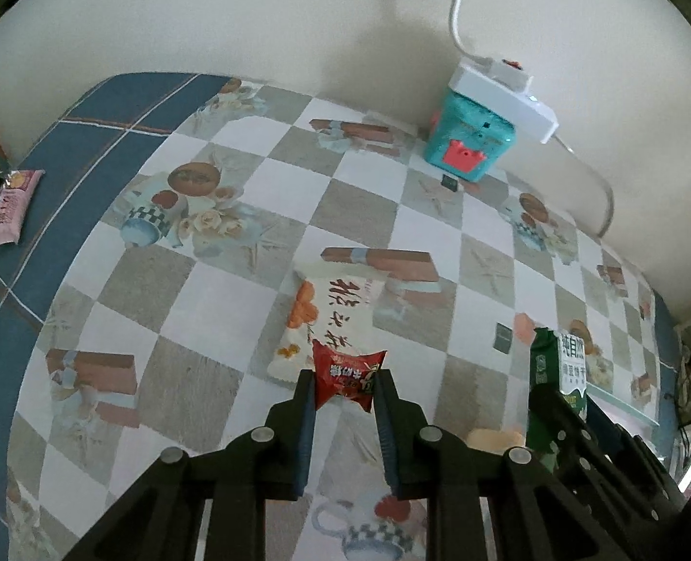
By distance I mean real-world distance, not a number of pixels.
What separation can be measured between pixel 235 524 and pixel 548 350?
0.171 meters

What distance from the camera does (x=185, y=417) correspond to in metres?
0.154

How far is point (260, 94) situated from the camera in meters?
0.303

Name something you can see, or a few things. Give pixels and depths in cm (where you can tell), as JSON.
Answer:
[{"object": "pink wrapper", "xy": [11, 207]}, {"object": "white snack bag", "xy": [329, 326], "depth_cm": 18.4}, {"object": "small red snack packet", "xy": [348, 377], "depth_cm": 12.4}]

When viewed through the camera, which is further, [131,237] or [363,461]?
[131,237]

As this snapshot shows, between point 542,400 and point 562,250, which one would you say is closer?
point 542,400

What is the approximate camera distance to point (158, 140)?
0.810 feet

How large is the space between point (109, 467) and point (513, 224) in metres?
0.437

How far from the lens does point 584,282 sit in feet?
0.979

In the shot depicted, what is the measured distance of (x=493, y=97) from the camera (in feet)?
0.732

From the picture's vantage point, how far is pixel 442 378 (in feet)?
0.669

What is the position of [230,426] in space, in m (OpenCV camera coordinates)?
(-0.071, 0.089, 0.159)

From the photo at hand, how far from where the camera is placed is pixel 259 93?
303mm

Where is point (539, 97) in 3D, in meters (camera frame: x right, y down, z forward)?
(0.223, -0.217, 0.242)

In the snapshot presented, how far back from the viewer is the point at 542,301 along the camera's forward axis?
0.860 ft

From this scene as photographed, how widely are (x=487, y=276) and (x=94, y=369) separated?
13.14 inches

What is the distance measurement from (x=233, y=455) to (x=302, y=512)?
5.04 inches

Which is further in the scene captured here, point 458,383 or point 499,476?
point 458,383
